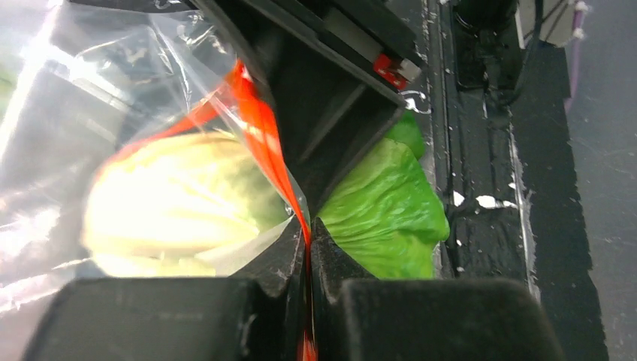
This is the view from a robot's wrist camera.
1. Can you estimate how far pixel 319,138 is from pixel 509,200?
A. 14 centimeters
B. 27 centimeters
C. 53 centimeters
B. 27 centimeters
2. Figure out whether pixel 321,268 or pixel 606,117 is nearer the camera.
A. pixel 606,117
B. pixel 321,268
B. pixel 321,268
3. depth check: pixel 613,280 vs pixel 319,138, which is farther
A. pixel 319,138
B. pixel 613,280
B. pixel 613,280
4. What's the distance from my viewpoint to pixel 509,200?
A. 12 centimeters
B. 20 centimeters
C. 54 centimeters
D. 33 centimeters
D. 33 centimeters
